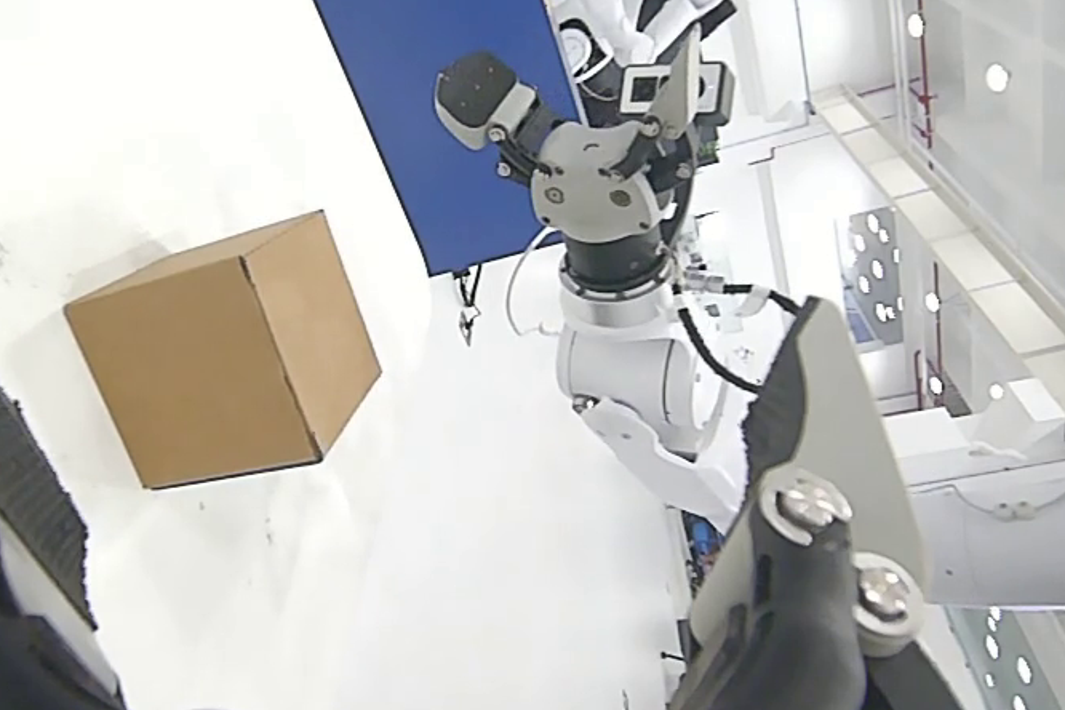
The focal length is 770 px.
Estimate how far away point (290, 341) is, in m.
0.29
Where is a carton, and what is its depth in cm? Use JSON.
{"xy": [224, 366], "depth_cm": 28.3}
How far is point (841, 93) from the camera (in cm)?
689.6
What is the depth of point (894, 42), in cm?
669.4
